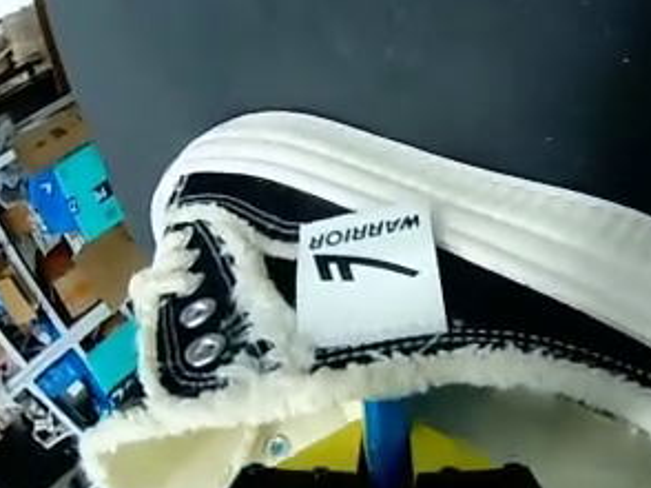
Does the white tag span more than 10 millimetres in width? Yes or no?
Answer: Yes.
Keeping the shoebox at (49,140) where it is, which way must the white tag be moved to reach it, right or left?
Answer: Left.
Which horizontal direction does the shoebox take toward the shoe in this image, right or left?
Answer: Right.
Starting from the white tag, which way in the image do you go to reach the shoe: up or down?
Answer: Down.
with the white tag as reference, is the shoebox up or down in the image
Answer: Up.
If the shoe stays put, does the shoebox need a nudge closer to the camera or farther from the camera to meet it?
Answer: Closer.
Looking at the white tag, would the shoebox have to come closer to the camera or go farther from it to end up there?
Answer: Closer.
